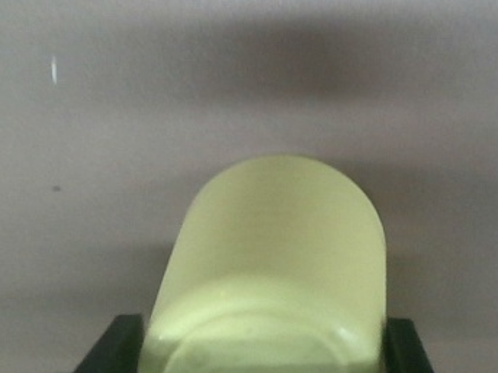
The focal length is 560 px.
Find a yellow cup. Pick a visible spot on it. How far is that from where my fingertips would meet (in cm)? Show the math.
Where the fingertips would meet: at (268, 343), depth ~ 16.4 cm
Yellow cup: at (259, 372), depth ~ 12.4 cm
Ahead = object depth - fingertip depth = 12.4 - 16.4 = -4.0 cm
Right of the fingertips ~ 0.0 cm
Down from the fingertips ~ -0.8 cm
Straight-line distance = sqrt(ahead**2 + right**2 + down**2) = sqrt((-4.0)**2 + 0.0**2 + (-0.8)**2) = 4.1 cm
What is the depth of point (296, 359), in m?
0.12
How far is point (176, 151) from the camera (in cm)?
19.9
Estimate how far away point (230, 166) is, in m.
0.20
